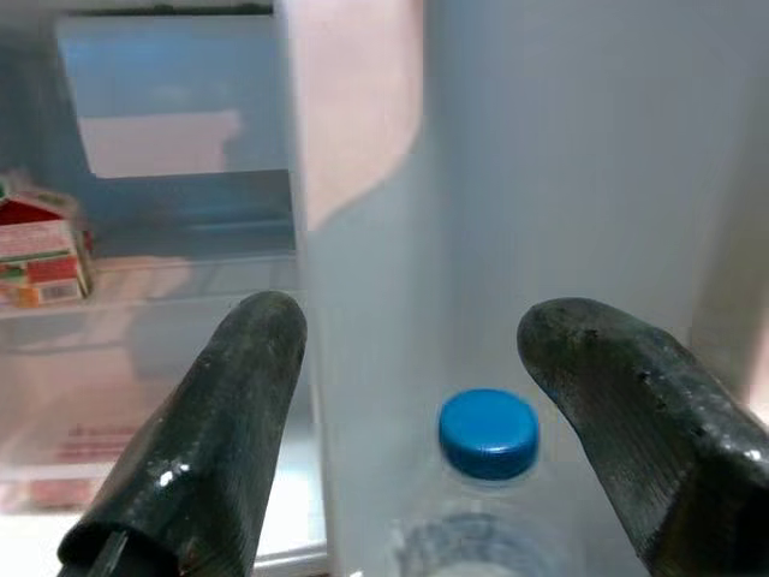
| object width the blue cap | 2.6 centimeters. |
